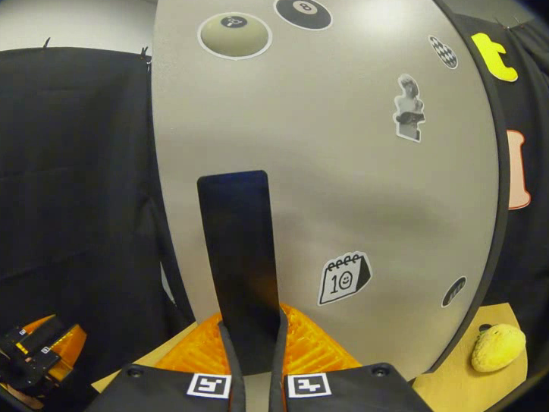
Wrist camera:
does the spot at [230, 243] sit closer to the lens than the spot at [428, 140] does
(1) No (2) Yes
(2)
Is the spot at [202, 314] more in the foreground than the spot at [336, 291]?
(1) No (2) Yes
(2)
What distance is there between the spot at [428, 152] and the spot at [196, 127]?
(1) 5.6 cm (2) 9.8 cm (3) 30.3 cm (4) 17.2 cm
(4)
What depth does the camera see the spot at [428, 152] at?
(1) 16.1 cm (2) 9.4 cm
(1)
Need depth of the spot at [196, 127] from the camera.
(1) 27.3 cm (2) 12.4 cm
(2)
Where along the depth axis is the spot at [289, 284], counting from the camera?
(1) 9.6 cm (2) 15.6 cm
(2)
